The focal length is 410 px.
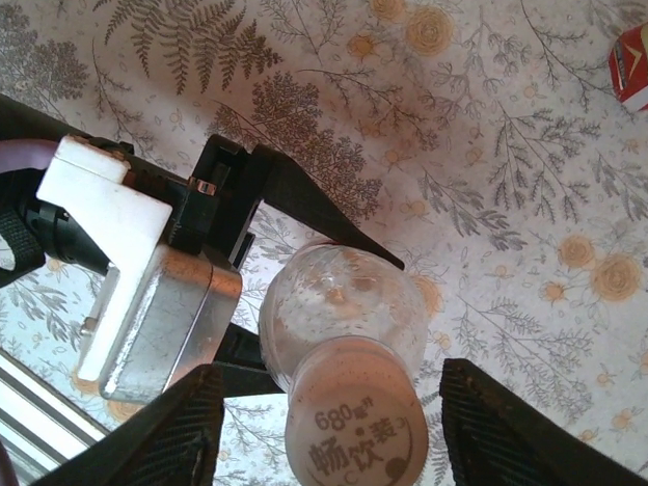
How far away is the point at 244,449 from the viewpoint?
0.354m

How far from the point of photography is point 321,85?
0.330m

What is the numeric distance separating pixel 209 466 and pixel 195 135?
29.6 centimetres

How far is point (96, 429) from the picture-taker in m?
0.353

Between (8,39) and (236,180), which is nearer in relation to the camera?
(236,180)

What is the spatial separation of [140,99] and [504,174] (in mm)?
307

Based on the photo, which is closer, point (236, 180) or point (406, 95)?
point (236, 180)

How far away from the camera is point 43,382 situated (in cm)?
35.2

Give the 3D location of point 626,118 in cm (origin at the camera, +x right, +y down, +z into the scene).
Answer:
(24.8, -10.2, 32.8)

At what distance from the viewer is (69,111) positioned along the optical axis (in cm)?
33.4

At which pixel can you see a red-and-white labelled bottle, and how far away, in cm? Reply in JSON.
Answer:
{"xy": [637, 63], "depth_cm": 29.6}

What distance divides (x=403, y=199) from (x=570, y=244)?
0.146 meters

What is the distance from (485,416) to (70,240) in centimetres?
16.9

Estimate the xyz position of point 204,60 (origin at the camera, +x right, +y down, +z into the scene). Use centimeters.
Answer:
(-9.8, -14.9, 32.9)

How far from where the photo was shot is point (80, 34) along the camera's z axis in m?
0.329

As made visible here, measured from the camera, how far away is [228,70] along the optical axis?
33.0 cm

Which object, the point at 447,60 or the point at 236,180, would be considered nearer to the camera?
the point at 236,180

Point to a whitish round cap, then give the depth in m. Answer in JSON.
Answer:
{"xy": [356, 423], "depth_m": 0.096}

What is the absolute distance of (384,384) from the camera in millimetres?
99
